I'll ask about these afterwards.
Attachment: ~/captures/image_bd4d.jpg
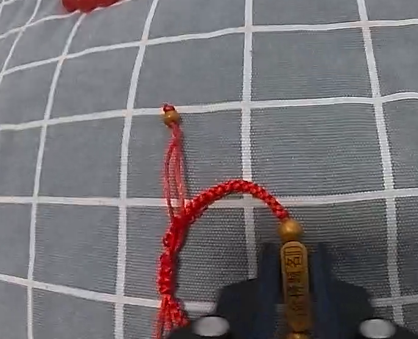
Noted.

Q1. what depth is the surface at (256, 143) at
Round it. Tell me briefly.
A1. 14 cm, roughly.

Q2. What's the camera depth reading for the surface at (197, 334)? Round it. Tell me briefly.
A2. Looks like 8 cm.

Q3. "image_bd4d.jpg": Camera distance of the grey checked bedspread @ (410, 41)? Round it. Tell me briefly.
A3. The depth is 13 cm.

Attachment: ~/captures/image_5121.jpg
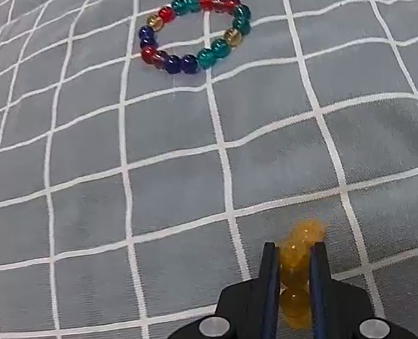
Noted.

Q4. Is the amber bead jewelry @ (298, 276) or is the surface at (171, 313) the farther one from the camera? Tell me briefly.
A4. I'd go with the surface at (171, 313).

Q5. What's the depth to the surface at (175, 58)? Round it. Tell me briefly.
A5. Estimated at 20 cm.

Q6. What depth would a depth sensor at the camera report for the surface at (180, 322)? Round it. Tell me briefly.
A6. It's about 15 cm away.

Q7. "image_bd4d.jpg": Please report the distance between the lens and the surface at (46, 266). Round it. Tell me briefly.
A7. It's about 15 cm away.

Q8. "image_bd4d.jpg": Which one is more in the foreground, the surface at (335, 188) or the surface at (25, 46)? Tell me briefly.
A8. the surface at (335, 188)

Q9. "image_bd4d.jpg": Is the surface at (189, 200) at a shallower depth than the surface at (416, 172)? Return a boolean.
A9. False

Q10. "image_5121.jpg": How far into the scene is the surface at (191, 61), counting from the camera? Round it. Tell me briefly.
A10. The camera is 20 cm from the surface at (191, 61).

